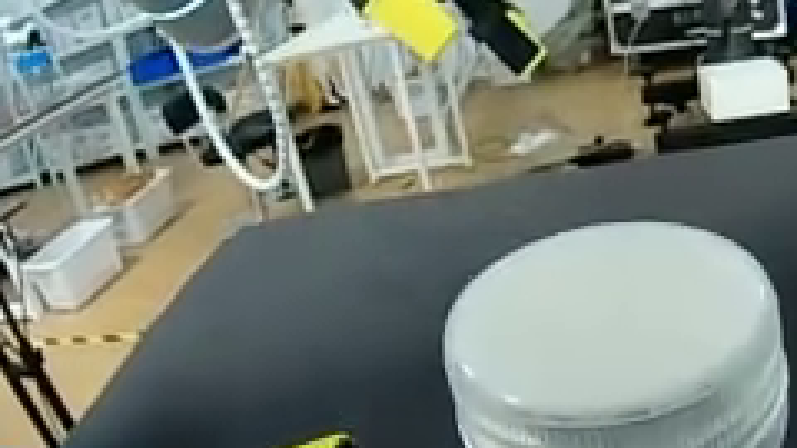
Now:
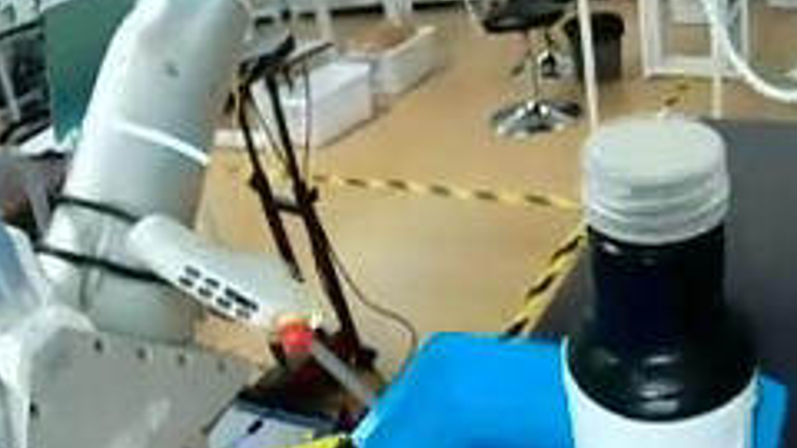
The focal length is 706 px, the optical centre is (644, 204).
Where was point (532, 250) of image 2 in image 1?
hidden
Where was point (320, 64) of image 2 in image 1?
[69, 225]
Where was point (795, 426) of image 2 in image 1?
out of view
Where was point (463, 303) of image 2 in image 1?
hidden
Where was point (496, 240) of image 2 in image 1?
hidden
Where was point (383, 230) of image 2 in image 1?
hidden
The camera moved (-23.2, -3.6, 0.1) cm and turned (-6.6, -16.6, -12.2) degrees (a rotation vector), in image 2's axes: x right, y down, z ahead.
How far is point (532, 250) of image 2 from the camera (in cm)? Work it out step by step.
Same point in image 1: hidden, so can't triangulate
Depth: about 192.5 cm
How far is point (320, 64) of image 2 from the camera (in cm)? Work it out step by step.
Same point in image 1: (69, 225)
Lens distortion: too large to triangulate
Depth: about 297.6 cm
